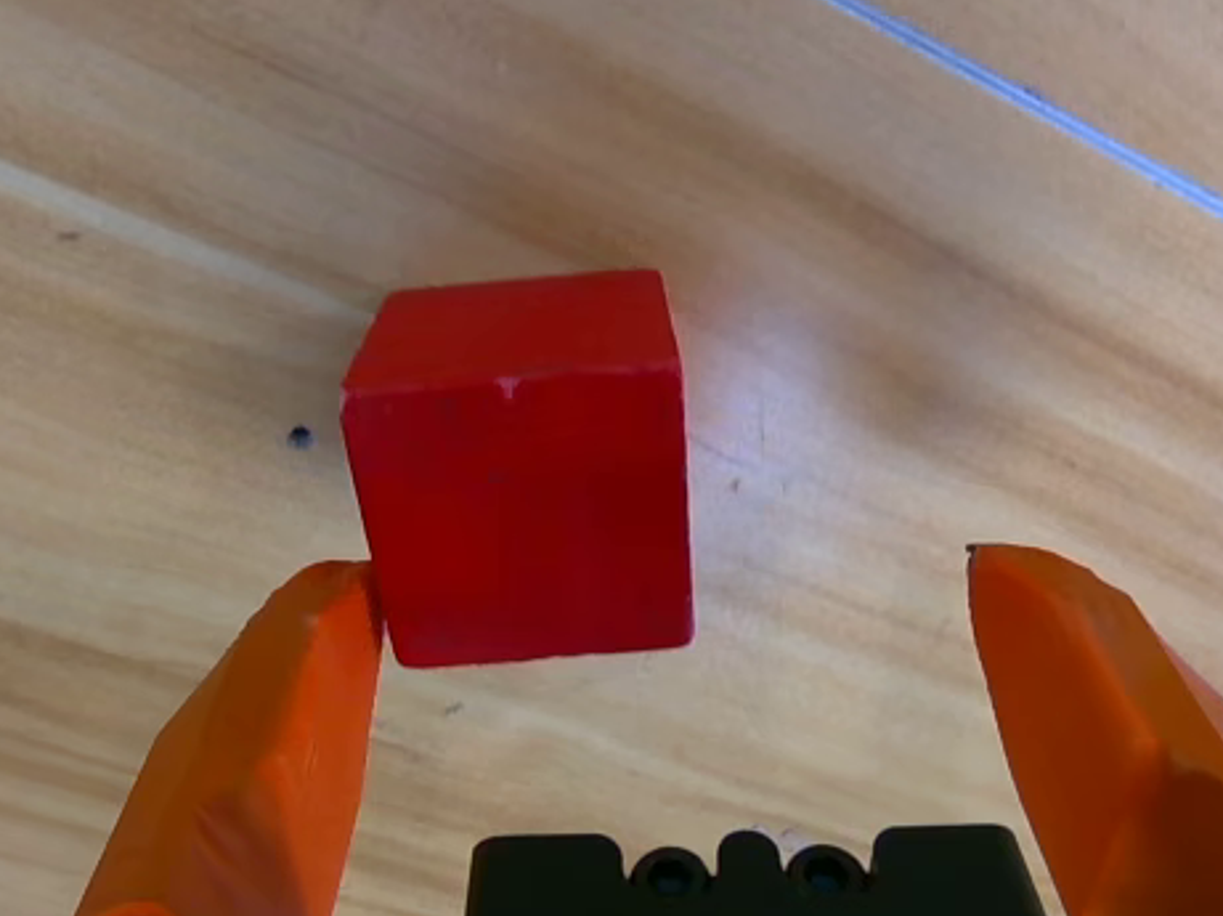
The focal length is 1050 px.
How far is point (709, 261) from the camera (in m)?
0.153
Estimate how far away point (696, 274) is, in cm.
15.4
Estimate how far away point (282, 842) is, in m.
0.099
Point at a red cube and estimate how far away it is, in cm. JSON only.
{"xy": [513, 407], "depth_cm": 12.0}
